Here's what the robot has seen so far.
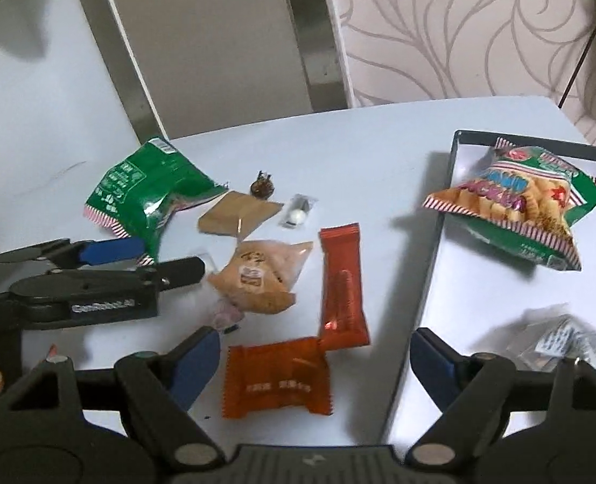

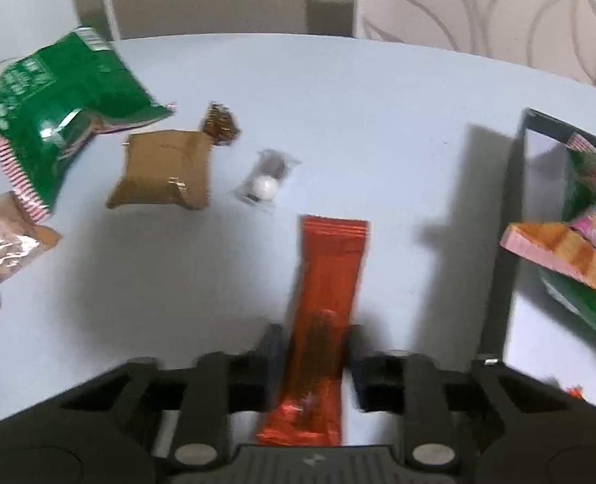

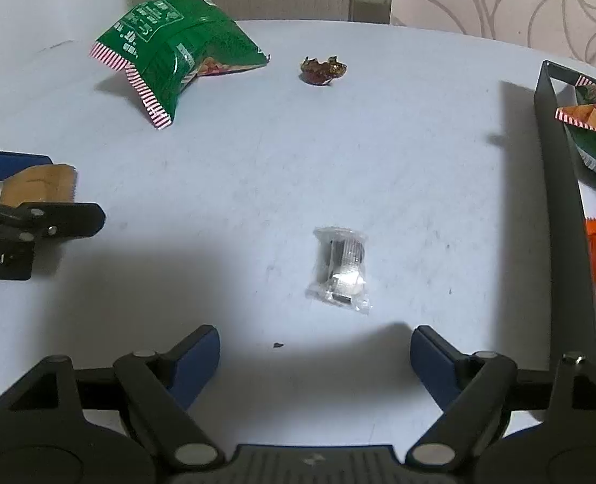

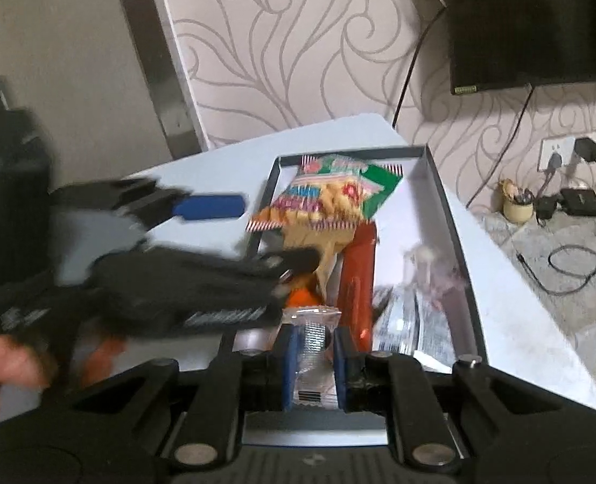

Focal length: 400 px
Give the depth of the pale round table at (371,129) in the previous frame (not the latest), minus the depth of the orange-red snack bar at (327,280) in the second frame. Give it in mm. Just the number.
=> 99
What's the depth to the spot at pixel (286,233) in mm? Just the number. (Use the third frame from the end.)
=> 210
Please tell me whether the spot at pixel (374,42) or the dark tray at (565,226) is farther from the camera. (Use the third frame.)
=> spot at pixel (374,42)
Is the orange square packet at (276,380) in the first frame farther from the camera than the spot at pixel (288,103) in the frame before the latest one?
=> no
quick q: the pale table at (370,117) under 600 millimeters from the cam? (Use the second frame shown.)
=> yes
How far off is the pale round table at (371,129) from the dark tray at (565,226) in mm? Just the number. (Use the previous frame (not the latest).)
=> 146
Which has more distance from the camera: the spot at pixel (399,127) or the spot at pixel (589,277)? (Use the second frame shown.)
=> spot at pixel (399,127)
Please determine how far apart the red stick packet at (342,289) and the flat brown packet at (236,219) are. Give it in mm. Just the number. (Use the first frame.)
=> 122
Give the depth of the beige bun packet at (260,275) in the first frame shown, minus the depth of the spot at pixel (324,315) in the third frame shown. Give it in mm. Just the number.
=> 103
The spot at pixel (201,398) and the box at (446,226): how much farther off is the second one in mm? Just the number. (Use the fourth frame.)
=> 261
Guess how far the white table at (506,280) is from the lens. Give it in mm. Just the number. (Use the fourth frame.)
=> 308
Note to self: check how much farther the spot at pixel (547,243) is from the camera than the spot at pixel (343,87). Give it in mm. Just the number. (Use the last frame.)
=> 108
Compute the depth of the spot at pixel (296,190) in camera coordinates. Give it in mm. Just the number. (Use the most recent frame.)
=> 339
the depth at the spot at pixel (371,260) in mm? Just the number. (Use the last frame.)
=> 281
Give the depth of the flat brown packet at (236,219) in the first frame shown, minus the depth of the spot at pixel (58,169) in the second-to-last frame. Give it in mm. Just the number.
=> 136
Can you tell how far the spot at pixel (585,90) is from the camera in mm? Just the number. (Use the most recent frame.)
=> 716
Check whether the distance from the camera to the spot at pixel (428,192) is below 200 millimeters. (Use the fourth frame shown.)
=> no
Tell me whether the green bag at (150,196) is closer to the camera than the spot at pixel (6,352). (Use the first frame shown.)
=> no
